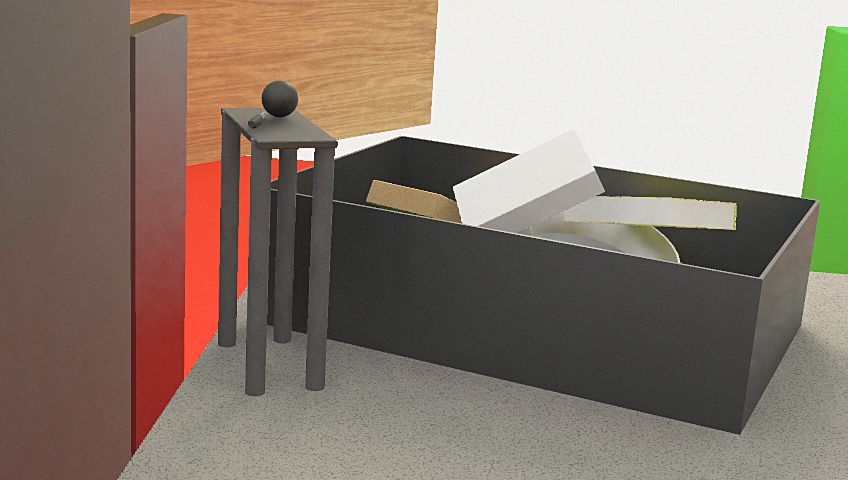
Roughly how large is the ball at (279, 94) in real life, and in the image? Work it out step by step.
True span ~ 3.8 cm
Opposite edges: (279, 80), (279, 116)
Span in the image = 116 - 80 = 36 px
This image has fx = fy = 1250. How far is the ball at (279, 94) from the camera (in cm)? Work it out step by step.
Depth = focal length * true span / span in the image = 1250 * 3.8 / 36 = 131.9 cm
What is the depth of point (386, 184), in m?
1.61
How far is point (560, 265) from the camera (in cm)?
133.8
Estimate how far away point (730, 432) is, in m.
1.30
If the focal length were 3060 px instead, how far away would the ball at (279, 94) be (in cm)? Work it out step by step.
Depth = focal length * true span / span in the image = 3060 * 3.8 / 36 = 323.0 cm
